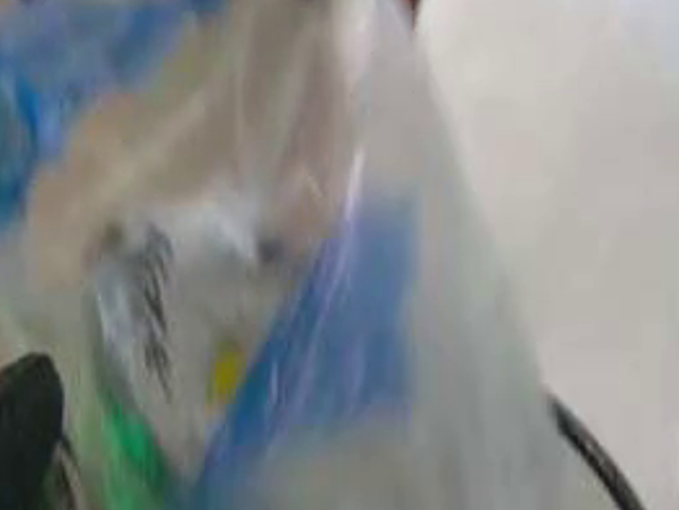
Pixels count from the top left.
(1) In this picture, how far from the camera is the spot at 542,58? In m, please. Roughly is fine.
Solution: About 0.87 metres
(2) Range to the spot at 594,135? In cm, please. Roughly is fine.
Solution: About 79 centimetres
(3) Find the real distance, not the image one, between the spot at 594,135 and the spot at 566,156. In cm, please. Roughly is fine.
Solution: About 4 centimetres
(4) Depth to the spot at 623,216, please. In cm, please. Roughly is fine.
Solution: About 74 centimetres
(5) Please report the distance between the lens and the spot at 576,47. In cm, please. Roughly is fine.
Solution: About 83 centimetres
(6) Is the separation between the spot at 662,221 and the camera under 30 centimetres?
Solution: No
